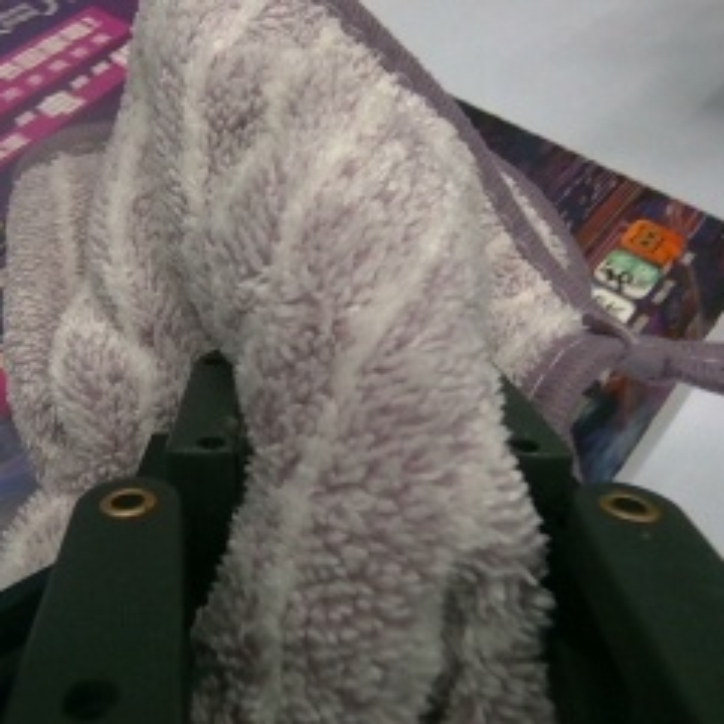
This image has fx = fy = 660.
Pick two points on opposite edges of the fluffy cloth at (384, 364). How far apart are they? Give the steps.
Physical size ≈ 11.0 cm
Opposite edges: (8, 353), (677, 374)
Size in the image = √((677 − 8)² + (374 − 353)²) = 669 px
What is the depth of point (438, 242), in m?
0.072
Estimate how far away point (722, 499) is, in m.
0.127
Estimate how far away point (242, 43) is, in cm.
9.0
